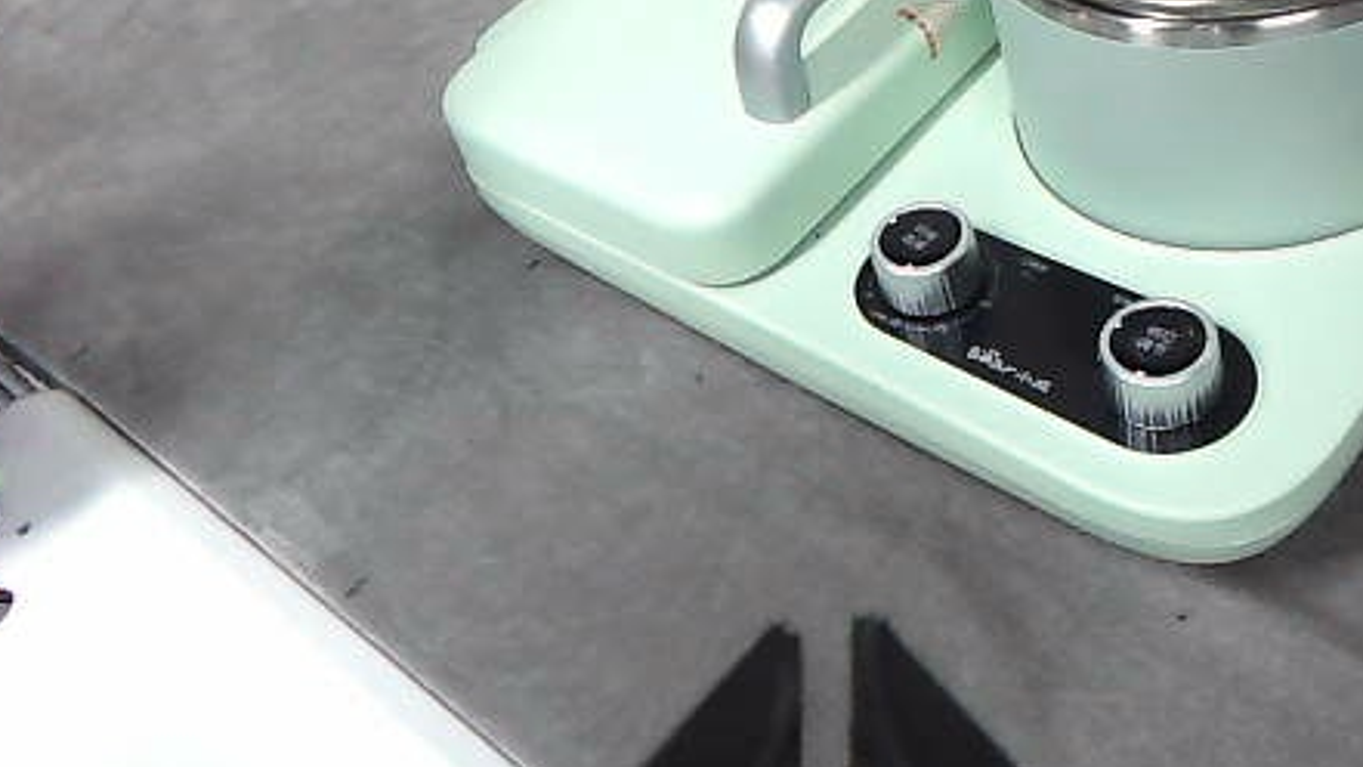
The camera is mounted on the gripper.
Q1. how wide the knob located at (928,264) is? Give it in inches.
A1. 1.2in.

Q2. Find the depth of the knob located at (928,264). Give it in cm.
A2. 42.8cm.

